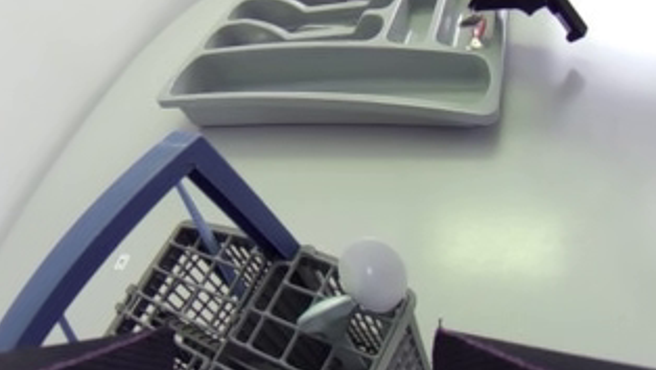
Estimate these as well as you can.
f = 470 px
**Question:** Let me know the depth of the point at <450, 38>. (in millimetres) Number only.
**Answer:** 488

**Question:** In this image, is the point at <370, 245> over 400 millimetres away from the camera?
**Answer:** No

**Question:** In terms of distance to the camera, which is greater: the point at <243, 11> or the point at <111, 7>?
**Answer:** point at <111, 7>

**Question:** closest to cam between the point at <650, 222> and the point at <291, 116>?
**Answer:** point at <650, 222>

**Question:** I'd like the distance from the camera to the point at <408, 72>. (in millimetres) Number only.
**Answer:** 462

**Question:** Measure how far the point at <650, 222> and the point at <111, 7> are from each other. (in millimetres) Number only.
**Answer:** 818

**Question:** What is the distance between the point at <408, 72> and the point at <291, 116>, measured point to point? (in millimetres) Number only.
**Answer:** 125

